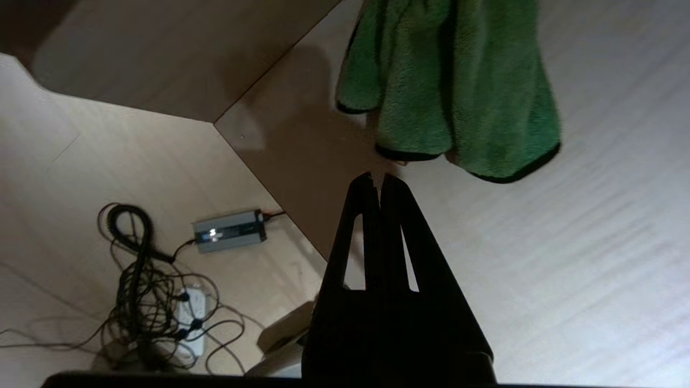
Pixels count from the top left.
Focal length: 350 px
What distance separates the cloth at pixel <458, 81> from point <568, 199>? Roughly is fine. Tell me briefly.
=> Point <568, 199> lies at a distance from the cloth at pixel <458, 81> of about 13 cm.
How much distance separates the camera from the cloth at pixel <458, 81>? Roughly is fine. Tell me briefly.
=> The camera is separated from the cloth at pixel <458, 81> by 20 cm.
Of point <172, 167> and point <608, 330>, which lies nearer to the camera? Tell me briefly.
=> For point <172, 167> versus point <608, 330>, closer to the camera is point <608, 330>.
